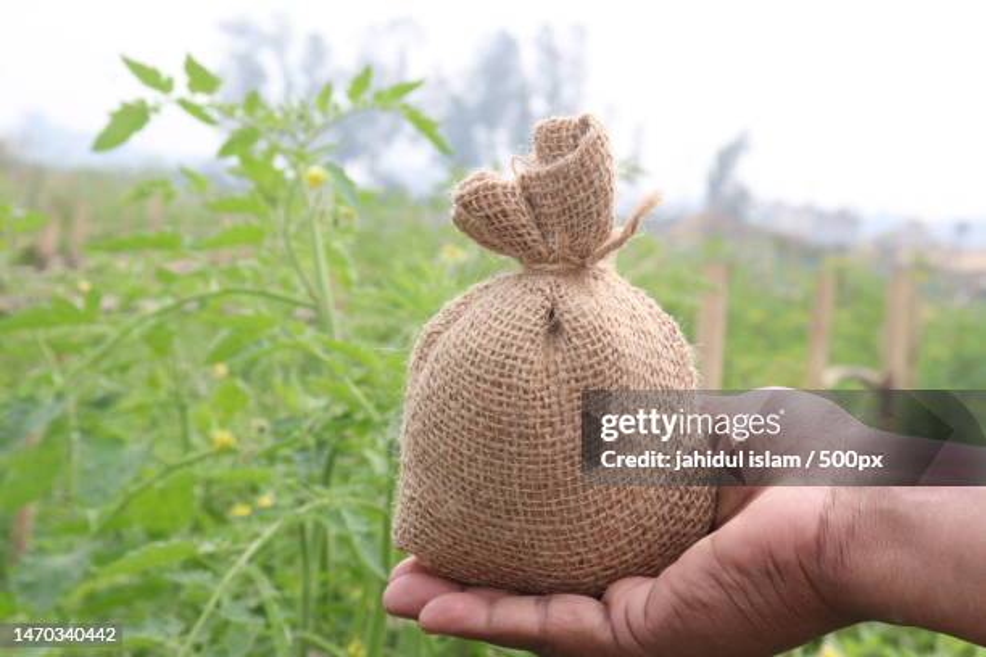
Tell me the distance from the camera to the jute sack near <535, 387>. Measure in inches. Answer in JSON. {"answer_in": 21.7}
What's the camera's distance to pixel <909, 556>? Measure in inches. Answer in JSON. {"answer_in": 20.1}
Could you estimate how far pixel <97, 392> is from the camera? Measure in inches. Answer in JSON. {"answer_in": 30.0}
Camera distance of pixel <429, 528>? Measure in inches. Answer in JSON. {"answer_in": 22.7}
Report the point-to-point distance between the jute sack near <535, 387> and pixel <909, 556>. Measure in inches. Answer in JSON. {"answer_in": 5.3}
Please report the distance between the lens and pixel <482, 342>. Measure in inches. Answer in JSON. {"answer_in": 21.9}
